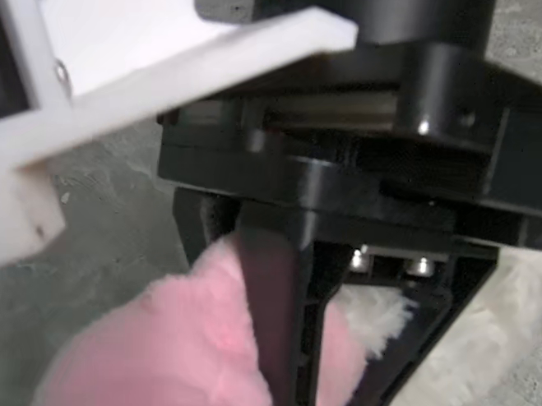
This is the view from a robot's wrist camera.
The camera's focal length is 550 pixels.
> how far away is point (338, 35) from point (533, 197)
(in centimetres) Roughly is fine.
4cm
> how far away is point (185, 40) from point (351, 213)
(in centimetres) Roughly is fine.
5cm
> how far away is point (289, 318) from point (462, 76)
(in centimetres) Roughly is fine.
5cm
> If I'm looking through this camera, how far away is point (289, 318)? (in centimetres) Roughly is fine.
11cm
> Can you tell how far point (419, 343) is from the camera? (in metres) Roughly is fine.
0.14m
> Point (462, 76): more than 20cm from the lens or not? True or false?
false
